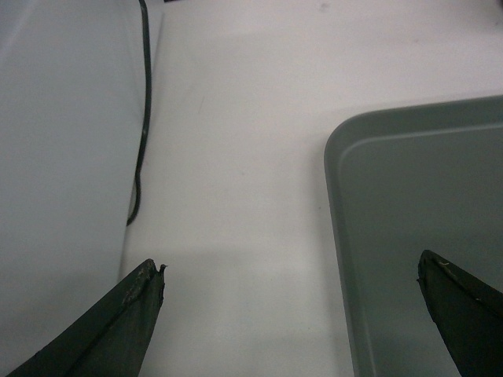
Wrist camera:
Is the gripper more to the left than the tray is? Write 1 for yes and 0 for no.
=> 1
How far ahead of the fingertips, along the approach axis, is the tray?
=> 3.6 in
